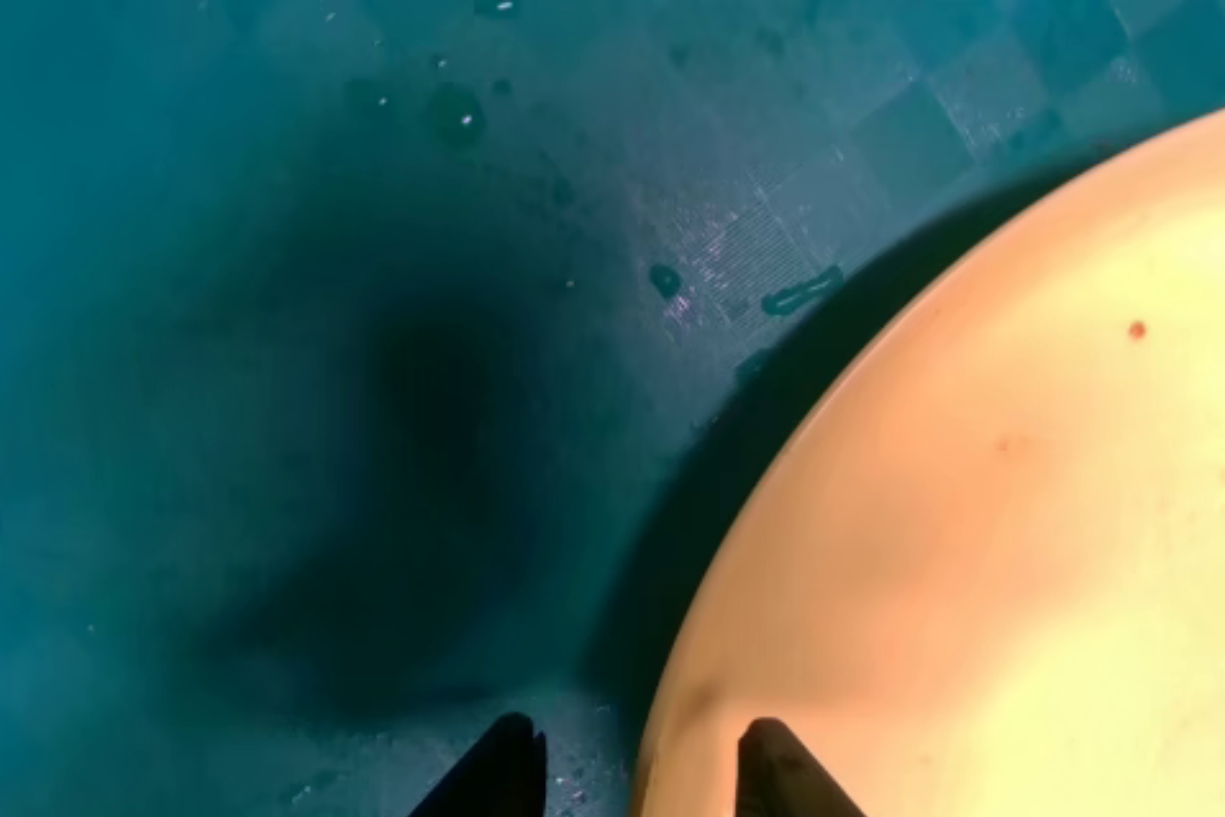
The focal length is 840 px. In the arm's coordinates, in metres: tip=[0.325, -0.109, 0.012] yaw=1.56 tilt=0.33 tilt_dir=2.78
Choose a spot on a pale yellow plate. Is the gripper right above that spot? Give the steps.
Pale yellow plate: pixel (1067, 600)
Spot straight below the gripper: (620, 697)
Gap right in the image ~ 0.059 m
Gap up in the image ~ 0.014 m
Image right, in the arm's axes = (cos(yaw), sin(yaw)) = (cos(1.56), sin(1.56)) = (0.011, 1.000)
Image up, in the arm's axes = (-sin(yaw), cos(yaw)) = (-1.000, 0.011)
Move = gap right * image right + gap up * image up = 0.059 * (0.011, 1.000) + 0.014 * (-1.000, 0.011) = (-0.013, 0.059) m
Goal = tip + move = (0.325, -0.109) + (-0.013, 0.059) = (0.312, -0.050) m
Distance to move = sqrt((-0.013)**2 + 0.059**2) = 0.060 m
Lined up (within 0.02 m)? 0.060 >= 0.02, so no
